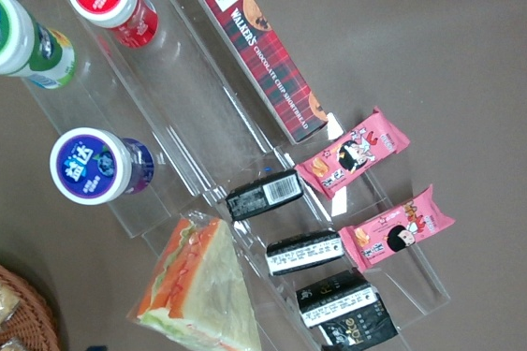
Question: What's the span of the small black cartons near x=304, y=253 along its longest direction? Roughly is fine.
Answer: about 7 cm

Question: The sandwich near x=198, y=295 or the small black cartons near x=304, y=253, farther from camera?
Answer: the small black cartons

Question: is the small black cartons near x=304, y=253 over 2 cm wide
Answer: yes

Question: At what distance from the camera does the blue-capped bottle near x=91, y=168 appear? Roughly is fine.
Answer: about 25 cm

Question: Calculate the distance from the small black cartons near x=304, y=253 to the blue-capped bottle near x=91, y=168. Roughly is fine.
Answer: about 20 cm

